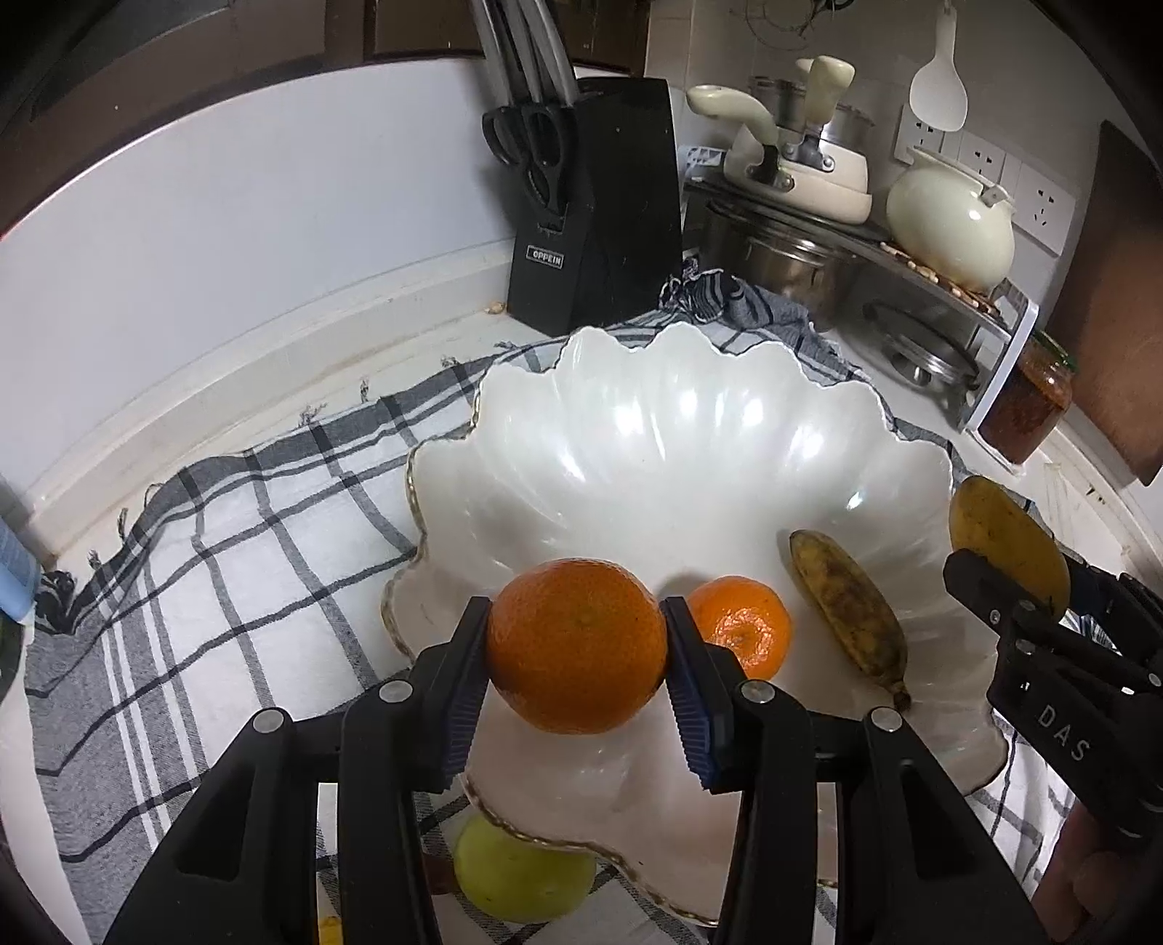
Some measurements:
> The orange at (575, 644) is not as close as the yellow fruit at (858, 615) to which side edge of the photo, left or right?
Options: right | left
right
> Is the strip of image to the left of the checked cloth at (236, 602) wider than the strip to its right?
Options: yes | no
no
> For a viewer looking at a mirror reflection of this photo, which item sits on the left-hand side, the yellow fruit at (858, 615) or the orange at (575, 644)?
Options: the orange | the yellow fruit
the yellow fruit
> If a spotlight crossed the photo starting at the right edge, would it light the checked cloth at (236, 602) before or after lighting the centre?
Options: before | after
after
